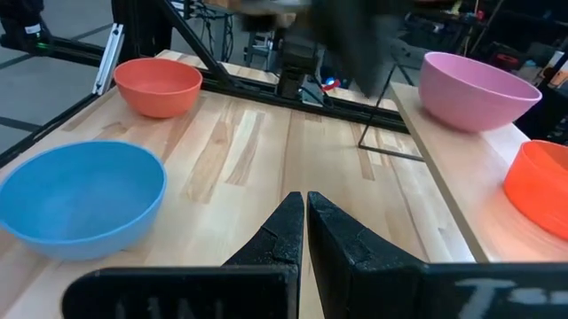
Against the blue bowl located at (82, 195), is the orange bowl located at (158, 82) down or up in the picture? up
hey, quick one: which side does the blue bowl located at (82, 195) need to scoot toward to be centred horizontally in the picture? right
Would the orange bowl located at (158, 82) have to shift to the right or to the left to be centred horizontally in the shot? right
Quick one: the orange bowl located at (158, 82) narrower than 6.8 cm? no
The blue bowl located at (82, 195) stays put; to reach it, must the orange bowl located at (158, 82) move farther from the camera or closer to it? closer
